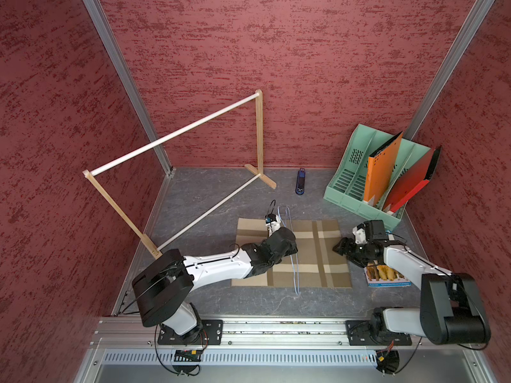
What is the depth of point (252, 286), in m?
0.845
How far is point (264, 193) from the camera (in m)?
1.134
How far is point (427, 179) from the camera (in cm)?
77.9
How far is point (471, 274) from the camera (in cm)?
76.9
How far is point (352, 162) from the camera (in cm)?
119.6
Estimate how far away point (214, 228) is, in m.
1.008
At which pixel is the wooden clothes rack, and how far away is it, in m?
(260, 135), 0.992 m
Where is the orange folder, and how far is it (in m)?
(380, 166), 0.862 m
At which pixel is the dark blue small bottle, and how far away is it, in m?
(301, 180), 1.172 m
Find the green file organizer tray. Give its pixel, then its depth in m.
(347, 183), 1.166 m
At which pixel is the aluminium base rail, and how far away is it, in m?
(330, 334), 0.767 m
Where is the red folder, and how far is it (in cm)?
(420, 175), 78.9 cm
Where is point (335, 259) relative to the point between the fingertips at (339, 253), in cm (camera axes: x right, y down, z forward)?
-2.4, 1.6, -2.2
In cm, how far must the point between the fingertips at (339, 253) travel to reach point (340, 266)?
5.1
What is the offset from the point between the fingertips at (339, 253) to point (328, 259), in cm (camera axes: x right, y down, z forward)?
-4.7, 2.3, -0.7
